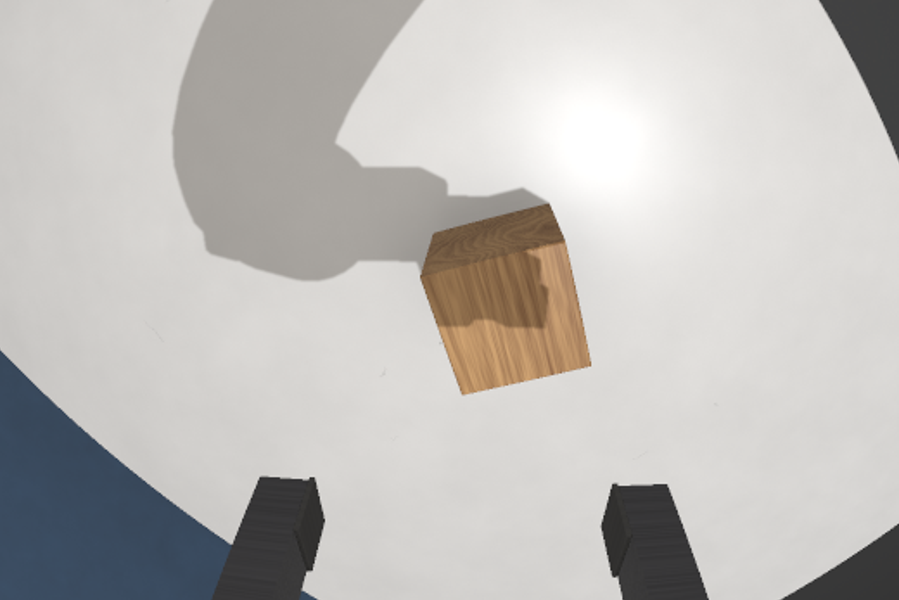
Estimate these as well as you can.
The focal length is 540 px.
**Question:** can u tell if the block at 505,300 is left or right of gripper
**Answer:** right

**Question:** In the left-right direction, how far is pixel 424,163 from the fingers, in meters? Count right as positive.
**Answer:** -0.020

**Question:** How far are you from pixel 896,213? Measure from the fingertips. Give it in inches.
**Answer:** 11.6

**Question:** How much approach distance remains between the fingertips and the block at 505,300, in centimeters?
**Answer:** 9.7

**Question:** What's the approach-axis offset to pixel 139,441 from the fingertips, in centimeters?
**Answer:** 16.1

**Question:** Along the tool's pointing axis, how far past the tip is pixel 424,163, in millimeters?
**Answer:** 157

